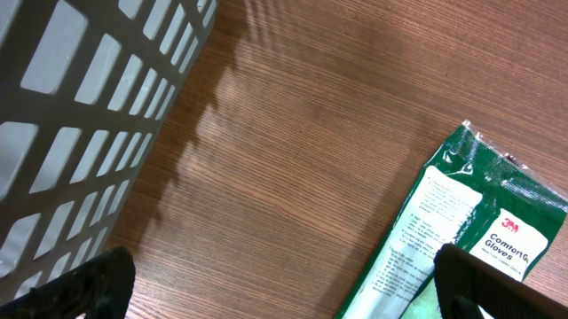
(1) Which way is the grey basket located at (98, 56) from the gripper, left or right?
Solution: Relative to the end effector, the grey basket located at (98, 56) falls on the left.
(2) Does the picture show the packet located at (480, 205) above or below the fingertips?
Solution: The packet located at (480, 205) appears above the fingertips in the picture.
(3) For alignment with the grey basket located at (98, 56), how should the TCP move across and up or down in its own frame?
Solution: In the gripper's own frame, pointing the fingers straight at the grey basket located at (98, 56) calls for a shift of 2.6 in to the left and 2.4 in up.
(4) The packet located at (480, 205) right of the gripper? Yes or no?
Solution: yes
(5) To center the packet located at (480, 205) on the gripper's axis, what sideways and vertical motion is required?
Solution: Aligning the claw with the packet located at (480, 205) in the end effector's frame takes 6.6 in to the right and 2.7 in down.
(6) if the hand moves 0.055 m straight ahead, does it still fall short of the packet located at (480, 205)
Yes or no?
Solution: yes
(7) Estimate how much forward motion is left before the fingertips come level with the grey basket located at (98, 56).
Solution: For the fingertips to be even with the grey basket located at (98, 56), the arm must advance 1.5 in.
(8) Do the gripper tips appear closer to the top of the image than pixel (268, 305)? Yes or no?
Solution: Yes.
